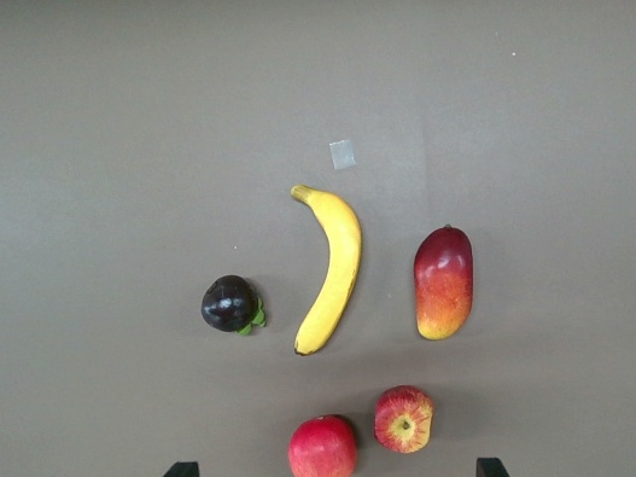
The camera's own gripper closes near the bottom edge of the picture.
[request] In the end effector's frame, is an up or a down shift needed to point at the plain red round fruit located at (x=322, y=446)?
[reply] down
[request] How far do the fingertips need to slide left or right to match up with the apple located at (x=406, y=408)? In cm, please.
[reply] right: 4.7 centimetres
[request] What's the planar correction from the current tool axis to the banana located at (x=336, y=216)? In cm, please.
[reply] left: 2.8 centimetres / up: 11.5 centimetres
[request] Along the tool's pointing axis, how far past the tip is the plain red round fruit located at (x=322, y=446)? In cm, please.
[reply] approx. 32.8 centimetres
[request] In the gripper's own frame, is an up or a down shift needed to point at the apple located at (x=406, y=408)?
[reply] down
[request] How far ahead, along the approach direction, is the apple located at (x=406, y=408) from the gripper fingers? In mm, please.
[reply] approx. 322 millimetres
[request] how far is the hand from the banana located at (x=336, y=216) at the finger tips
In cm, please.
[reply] approx. 37.3 centimetres
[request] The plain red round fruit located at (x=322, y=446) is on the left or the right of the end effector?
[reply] left
